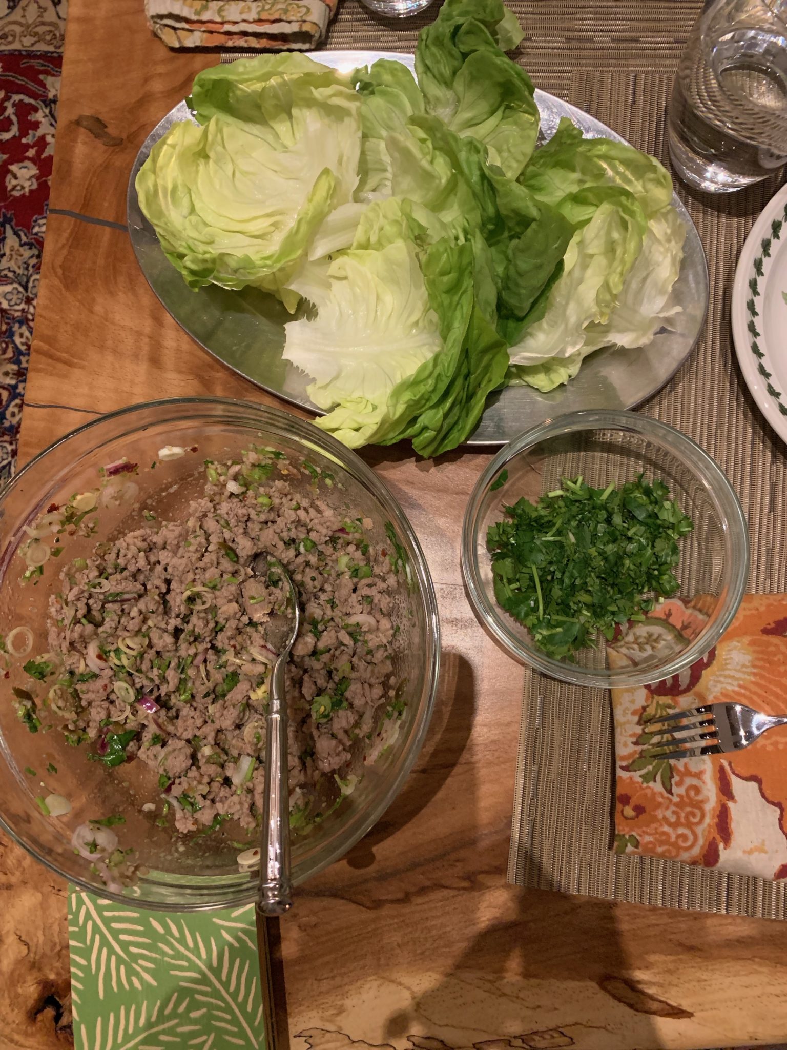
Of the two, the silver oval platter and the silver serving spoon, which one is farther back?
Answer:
The silver oval platter
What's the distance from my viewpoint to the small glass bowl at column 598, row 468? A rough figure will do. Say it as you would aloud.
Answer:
Twenty-two inches
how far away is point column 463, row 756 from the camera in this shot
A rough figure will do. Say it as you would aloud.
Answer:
Twenty-one inches
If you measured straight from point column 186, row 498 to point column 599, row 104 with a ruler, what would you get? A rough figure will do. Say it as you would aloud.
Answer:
Fourteen inches
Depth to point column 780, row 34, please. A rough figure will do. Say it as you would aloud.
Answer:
Twenty-two inches
